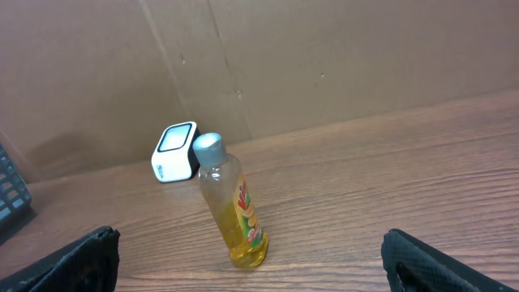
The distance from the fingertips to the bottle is 0.18 meters.
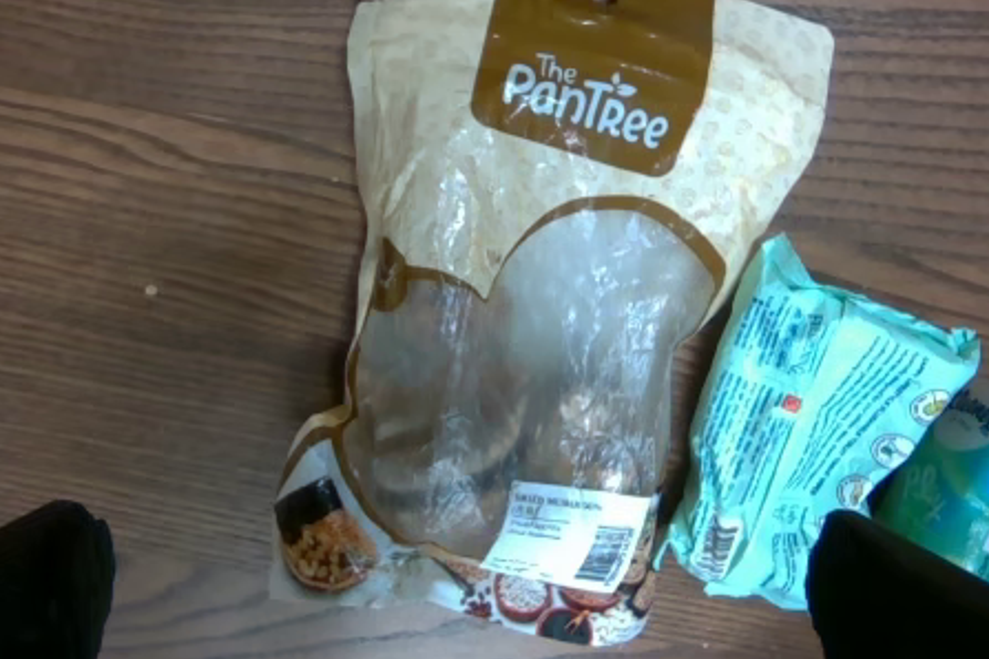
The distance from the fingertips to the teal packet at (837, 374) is 0.18 meters.
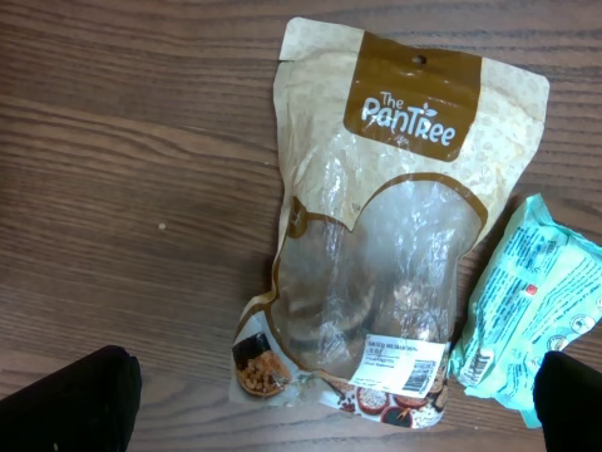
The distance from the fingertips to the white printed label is 0.15 meters.
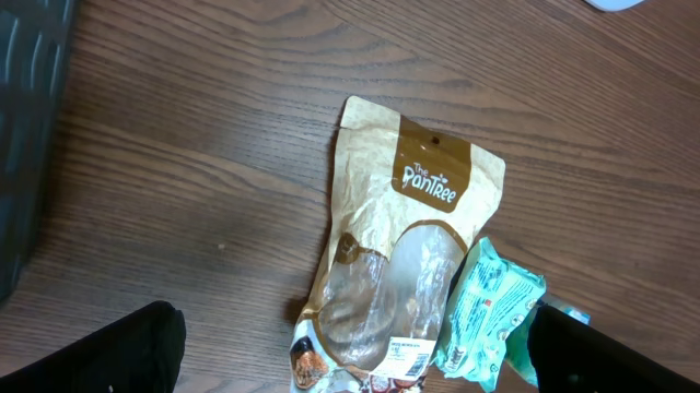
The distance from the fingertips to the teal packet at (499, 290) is 0.24 meters.
